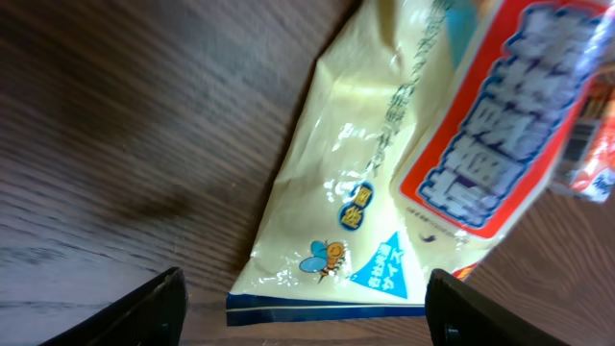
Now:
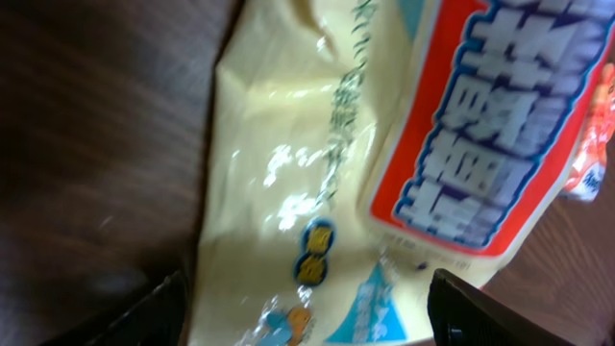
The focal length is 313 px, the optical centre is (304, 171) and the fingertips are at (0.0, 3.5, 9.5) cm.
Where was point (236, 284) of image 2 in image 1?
[297, 214]
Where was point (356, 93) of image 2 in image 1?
[407, 100]
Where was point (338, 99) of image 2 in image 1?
[393, 102]
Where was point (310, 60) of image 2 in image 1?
[383, 69]
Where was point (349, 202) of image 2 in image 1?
[387, 175]
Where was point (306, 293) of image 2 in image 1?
[344, 234]
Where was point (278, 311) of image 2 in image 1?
[323, 241]
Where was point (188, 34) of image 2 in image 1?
[302, 39]
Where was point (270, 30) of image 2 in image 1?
[362, 44]
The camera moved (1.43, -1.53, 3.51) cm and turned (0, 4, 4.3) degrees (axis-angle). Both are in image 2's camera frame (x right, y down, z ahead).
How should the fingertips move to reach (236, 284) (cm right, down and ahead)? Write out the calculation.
Same point in image 1: (297, 214)
Lens distortion: small
With the camera's turn undone = (297, 214) rotated by (0, -4, -4.3) degrees = (278, 215)
Shift in y = 215 − 284 = -69 px
Pixels from centre = 215 − 171 = 44 px
Depth = (focal length × move down − pixels from centre × move ahead) ÷ shift = (313 × (-1.53) − 44 × 3.51) ÷ (-69) = (-478.89 − 154.44) ÷ (-69) = -633.33 ÷ (-69) = 9.2 cm
Right of the camera = (x − centre x) × depth ÷ focal length = (236 − 304) × 9.2 ÷ 313 = -2.0 cm
Down from the camera = (y − centre y) × depth ÷ focal length = (284 − 171) × 9.2 ÷ 313 = 3.3 cm
Offset = (right, down, depth) − fingertips = (-2.0, 3.3, 9.2) − (0.0, 3.5, 9.5) = (-2.0, -0.2, -0.3) cm
Between the fingers? yes
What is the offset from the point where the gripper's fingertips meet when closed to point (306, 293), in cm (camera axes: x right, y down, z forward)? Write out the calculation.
Same point in image 1: (344, 234)
Lens distortion: small
With the camera's turn undone = (344, 234) rotated by (0, -4, -4.3) degrees = (327, 231)
Shift in y = 231 − 293 = -62 px
Pixels from centre = 231 − 171 = 60 px
Depth = (focal length × move down − pixels from centre × move ahead) ÷ shift = (313 × (-1.53) − 60 × 3.51) ÷ (-62) = (-478.89 − 210.6) ÷ (-62) = -689.49 ÷ (-62) = 11.1 cm
Right of the camera = (x − centre x) × depth ÷ focal length = (306 − 304) × 11.1 ÷ 313 = 0.1 cm
Down from the camera = (y − centre y) × depth ÷ focal length = (293 − 171) × 11.1 ÷ 313 = 4.3 cm
Offset = (right, down, depth) − fingertips = (0.1, 4.3, 11.1) − (0.0, 3.5, 9.5) = (0.1, 0.8, 1.6) cm
Between the fingers? maybe
